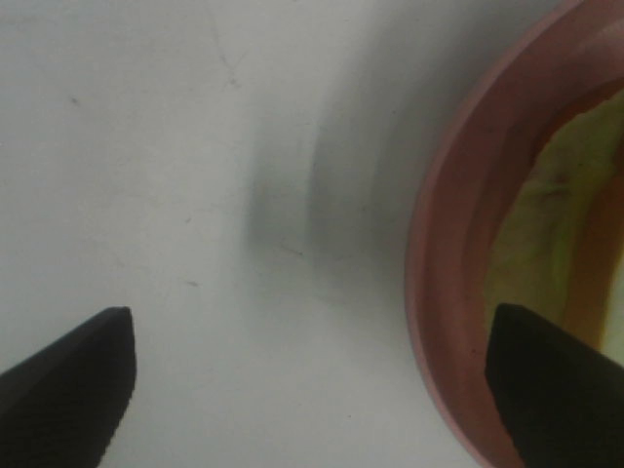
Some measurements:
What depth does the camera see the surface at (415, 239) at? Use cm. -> Approx. 18.6 centimeters
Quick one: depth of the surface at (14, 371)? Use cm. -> Approx. 8.6 centimeters
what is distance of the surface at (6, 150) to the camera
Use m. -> Approx. 0.187 meters
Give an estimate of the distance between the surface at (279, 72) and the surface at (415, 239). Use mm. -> Approx. 81 millimeters
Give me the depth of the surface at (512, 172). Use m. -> Approx. 0.181 meters
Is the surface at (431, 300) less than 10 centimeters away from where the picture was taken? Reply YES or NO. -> NO
